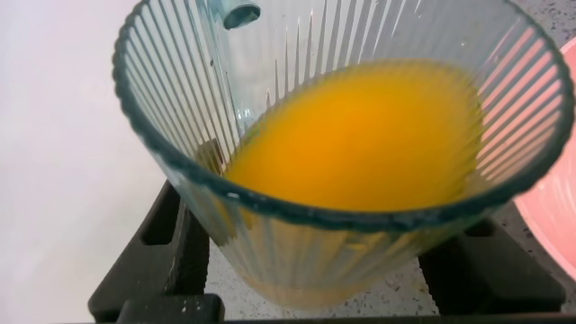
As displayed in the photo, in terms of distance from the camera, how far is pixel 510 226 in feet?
0.55

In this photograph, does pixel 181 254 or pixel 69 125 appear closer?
pixel 181 254

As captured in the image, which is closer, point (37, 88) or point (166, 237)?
point (166, 237)

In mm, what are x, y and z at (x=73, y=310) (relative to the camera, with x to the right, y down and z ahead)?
(-250, 179, 343)

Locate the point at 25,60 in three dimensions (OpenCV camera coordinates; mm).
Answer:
(-214, -84, 240)

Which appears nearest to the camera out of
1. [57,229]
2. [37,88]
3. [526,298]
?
[526,298]

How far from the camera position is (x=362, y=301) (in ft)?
0.67

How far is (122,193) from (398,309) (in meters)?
0.29

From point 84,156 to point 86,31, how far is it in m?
0.12

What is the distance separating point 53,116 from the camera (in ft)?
0.86

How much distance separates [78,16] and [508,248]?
0.32 metres

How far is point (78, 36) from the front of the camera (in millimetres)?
250

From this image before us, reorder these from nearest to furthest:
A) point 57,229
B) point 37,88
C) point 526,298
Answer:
point 526,298 < point 37,88 < point 57,229

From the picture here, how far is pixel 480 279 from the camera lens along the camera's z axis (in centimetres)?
7.0

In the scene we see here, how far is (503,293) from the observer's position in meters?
0.07

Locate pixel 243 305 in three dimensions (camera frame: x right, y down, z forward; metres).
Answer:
(-0.036, 0.133, 0.266)

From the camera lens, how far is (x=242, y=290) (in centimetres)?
27.5

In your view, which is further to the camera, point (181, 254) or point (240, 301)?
point (240, 301)

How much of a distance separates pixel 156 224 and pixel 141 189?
0.901 ft

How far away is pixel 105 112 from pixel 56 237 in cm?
14.4

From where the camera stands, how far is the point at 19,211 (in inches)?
10.90

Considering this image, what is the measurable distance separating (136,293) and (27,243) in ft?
1.06

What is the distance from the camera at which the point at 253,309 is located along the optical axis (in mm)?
255
